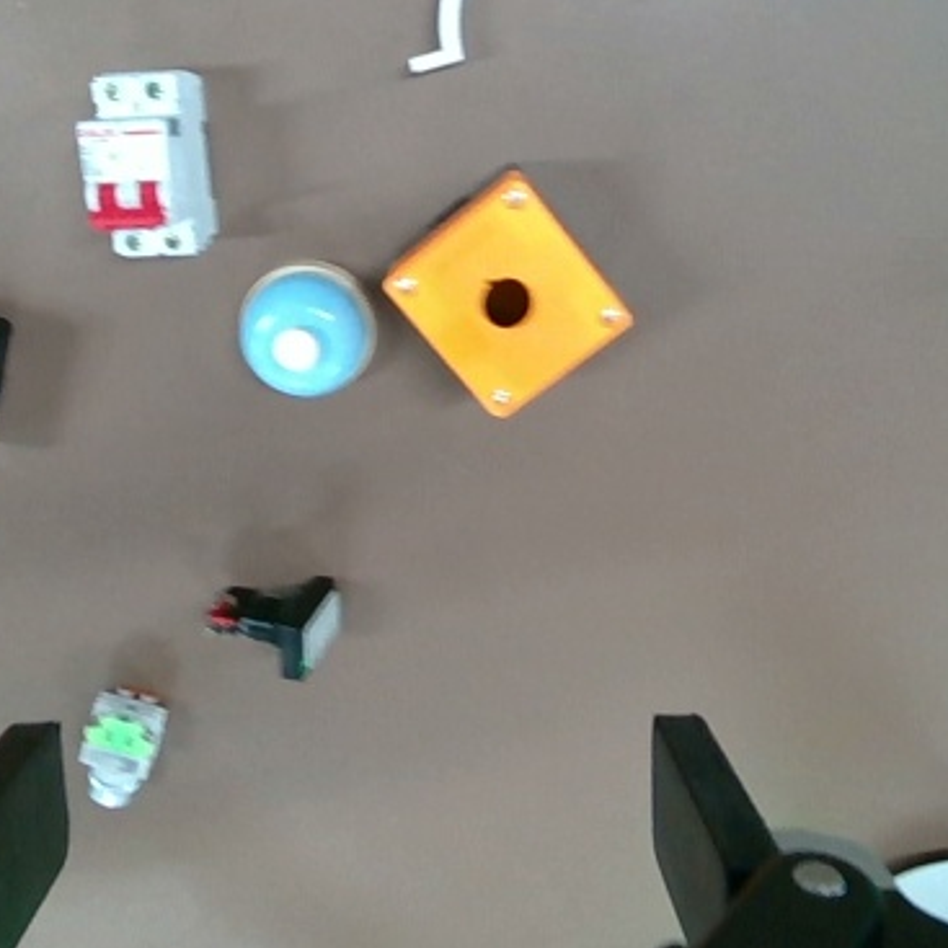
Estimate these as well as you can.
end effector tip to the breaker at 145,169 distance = 30.2 centimetres
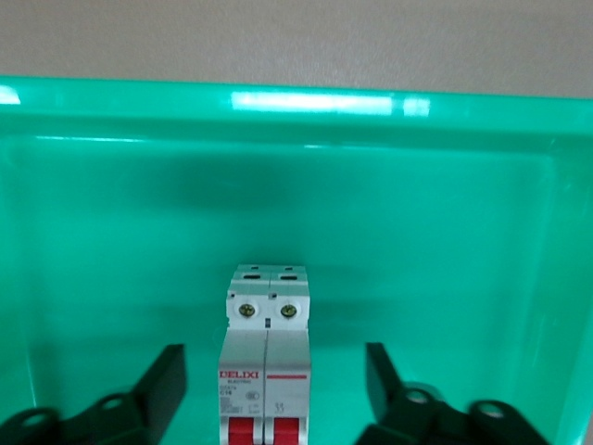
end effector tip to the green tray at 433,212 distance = 10.7 centimetres
